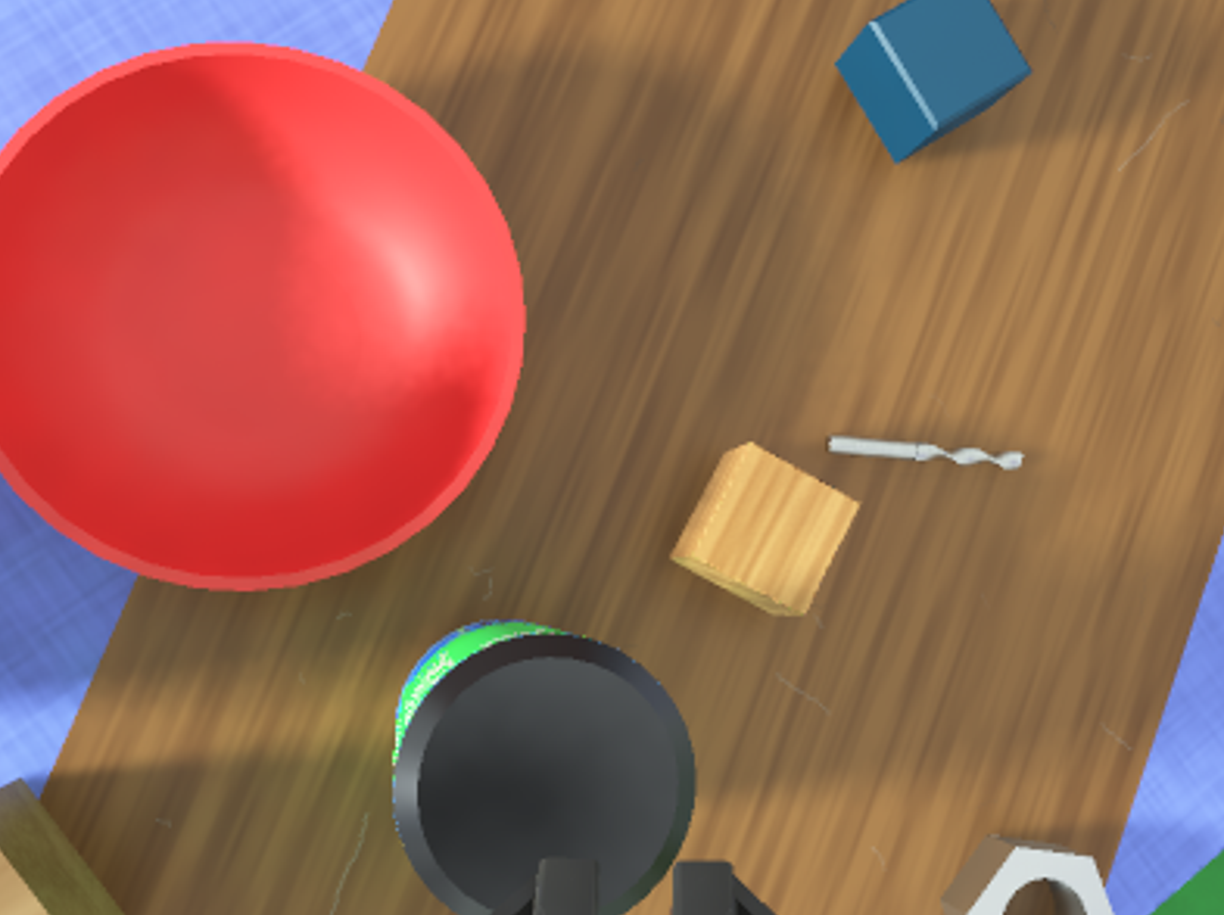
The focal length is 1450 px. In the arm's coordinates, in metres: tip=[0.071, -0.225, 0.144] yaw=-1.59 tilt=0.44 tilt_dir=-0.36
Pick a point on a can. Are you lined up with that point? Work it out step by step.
Can: pixel (537, 767)
Going straight down, the gripper lands at: (550, 777)
Offset right in the image ≈ -0.002 m
Offset up in the image ≈ 0.001 m
Image right, in the arm's axes = (cos(yaw), sin(yaw)) = (cos(-1.59), sin(-1.59)) = (-0.019, -1.000)
Image up, in the arm's axes = (-sin(yaw), cos(yaw)) = (1.000, -0.019)
Move = offset right × image right + offset up × image up = -0.002 × (-0.019, -1.000) + 0.001 × (1.000, -0.019) = (0.001, 0.002) m
Target = tip + move = (0.071, -0.225) + (0.001, 0.002) = (0.072, -0.223) m
Length of the move = √(0.001² + 0.002²) = 0.002 m
Lined up (within 0.02 m)? 0.002 < 0.02, so yes
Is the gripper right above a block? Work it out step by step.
Block: pixel (764, 530)
Going straight down, the gripper lands at: (550, 777)
Offset right in the image ≈ 0.062 m
Offset up in the image ≈ 0.048 m
Image right, in the arm's axes = (cos(yaw), sin(yaw)) = (cos(-1.59), sin(-1.59)) = (-0.019, -1.000)
Image up, in the arm's axes = (-sin(yaw), cos(yaw)) = (1.000, -0.019)
Move = offset right × image right + offset up × image up = 0.062 × (-0.019, -1.000) + 0.048 × (1.000, -0.019) = (0.047, -0.063) m
Target = tip + move = (0.071, -0.225) + (0.047, -0.063) = (0.118, -0.288) m
Length of the move = √(0.047² + (-0.063)²) = 0.079 m
Lined up (within 0.02 m)? 0.079 ≥ 0.02, so no
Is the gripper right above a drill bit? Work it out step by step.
Drill bit: pixel (917, 452)
Going straight down, the gripper lands at: (550, 777)
Offset right in the image ≈ 0.112 m
Offset up in the image ≈ 0.073 m
Image right, in the arm's axes = (cos(yaw), sin(yaw)) = (cos(-1.59), sin(-1.59)) = (-0.019, -1.000)
Image up, in the arm's axes = (-sin(yaw), cos(yaw)) = (1.000, -0.019)
Move = offset right × image right + offset up × image up = 0.112 × (-0.019, -1.000) + 0.073 × (1.000, -0.019) = (0.071, -0.113) m
Target = tip + move = (0.071, -0.225) + (0.071, -0.113) = (0.142, -0.338) m
Length of the move = √(0.071² + (-0.113)²) = 0.133 m
Lined up (within 0.02 m)? 0.133 ≥ 0.02, so no
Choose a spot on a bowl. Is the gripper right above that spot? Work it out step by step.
Bowl: pixel (235, 315)
Going straight down, the gripper lands at: (550, 777)
Offset right in the image ≈ -0.071 m
Offset up in the image ≈ 0.100 m
Image right, in the arm's axes = (cos(yaw), sin(yaw)) = (cos(-1.59), sin(-1.59)) = (-0.019, -1.000)
Image up, in the arm's axes = (-sin(yaw), cos(yaw)) = (1.000, -0.019)
Move = offset right × image right + offset up × image up = -0.071 × (-0.019, -1.000) + 0.100 × (1.000, -0.019) = (0.101, 0.069) m
Target = tip + move = (0.071, -0.225) + (0.101, 0.069) = (0.172, -0.156) m
Length of the move = √(0.101² + 0.069²) = 0.122 m
Lined up (within 0.02 m)? 0.122 ≥ 0.02, so no
